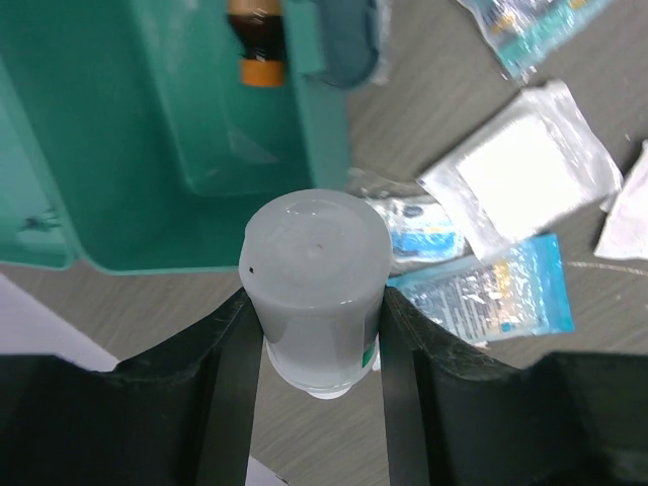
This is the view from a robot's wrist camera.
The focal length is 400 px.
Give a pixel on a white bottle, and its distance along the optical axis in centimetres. <316, 269>, 11.6 cm
